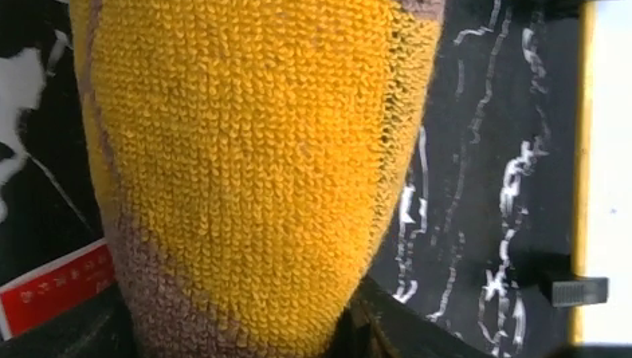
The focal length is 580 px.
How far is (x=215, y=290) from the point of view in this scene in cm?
9.2

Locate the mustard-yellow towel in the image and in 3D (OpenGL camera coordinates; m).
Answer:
(243, 113), at (-0.011, 0.010, -0.085)

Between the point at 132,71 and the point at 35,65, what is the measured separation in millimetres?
54

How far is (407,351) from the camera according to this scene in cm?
8.2

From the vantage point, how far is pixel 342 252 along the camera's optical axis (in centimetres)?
9.6

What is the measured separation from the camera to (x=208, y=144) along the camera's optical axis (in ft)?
0.28

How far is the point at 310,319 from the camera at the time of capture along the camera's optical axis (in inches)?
3.82

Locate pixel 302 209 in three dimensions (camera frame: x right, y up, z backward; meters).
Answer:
(-0.002, -0.005, -0.090)

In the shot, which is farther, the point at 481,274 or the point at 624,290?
the point at 624,290

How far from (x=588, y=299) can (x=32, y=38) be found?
0.894ft

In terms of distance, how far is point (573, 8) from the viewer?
0.976ft

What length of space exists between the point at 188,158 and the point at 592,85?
265 mm

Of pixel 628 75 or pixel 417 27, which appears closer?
pixel 417 27

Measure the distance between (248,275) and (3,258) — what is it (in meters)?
0.06

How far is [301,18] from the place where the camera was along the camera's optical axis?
8.3 cm

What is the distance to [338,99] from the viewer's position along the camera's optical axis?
0.289ft

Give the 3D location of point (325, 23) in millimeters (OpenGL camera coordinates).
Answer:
(1, 22, -84)

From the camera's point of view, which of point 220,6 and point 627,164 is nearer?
point 220,6
